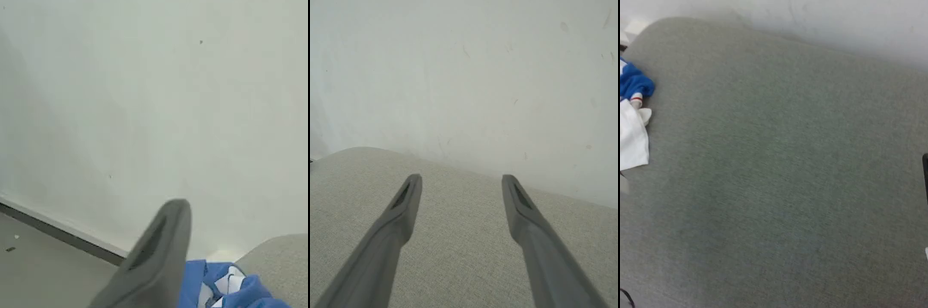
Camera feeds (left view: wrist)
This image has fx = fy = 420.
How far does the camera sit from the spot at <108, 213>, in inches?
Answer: Depth: 41.4 in.
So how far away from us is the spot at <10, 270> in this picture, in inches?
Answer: Somewhere near 44.6 in.
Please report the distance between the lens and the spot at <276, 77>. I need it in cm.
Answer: Approximately 60.4 cm.
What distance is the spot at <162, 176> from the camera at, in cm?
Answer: Depth: 86.8 cm.
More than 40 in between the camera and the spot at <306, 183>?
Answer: no
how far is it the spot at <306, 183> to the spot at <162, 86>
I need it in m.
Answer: I'd say 0.310 m.
